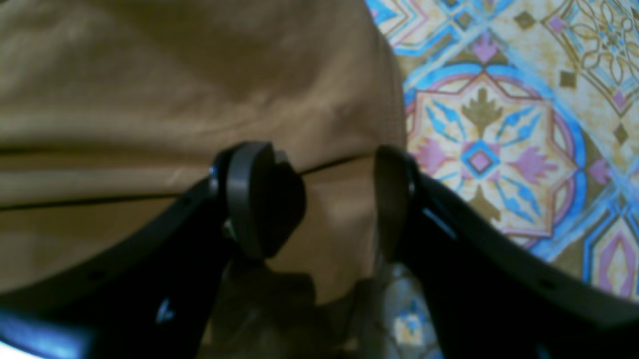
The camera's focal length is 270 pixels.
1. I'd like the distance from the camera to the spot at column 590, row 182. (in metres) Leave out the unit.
0.109
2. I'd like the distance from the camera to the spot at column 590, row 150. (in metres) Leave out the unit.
0.110
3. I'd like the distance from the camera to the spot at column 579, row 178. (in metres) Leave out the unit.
0.109
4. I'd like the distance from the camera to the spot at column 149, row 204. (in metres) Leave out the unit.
0.107
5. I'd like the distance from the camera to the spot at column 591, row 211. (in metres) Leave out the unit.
0.108
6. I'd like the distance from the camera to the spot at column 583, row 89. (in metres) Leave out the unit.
0.113
